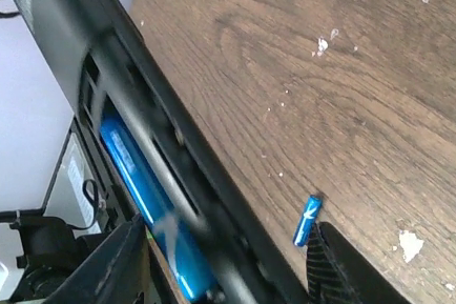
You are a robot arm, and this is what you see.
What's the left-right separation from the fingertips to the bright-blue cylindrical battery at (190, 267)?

left by 10 mm

